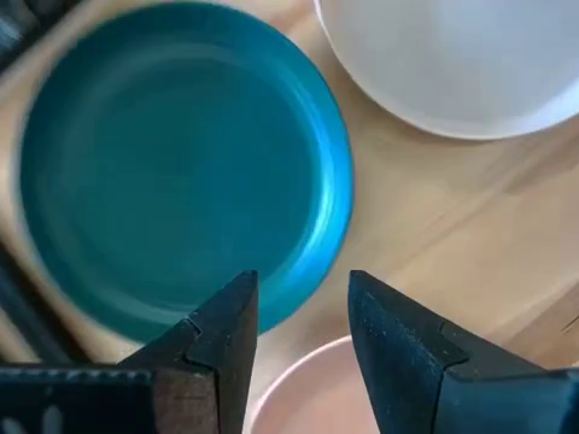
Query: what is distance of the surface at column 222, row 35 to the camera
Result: 22 cm
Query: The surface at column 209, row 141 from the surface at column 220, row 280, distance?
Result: 9 cm
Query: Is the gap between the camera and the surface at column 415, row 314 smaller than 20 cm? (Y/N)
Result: Y
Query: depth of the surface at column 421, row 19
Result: 23 cm
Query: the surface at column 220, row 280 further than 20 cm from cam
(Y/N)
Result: Y
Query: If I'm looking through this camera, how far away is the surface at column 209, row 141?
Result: 24 cm
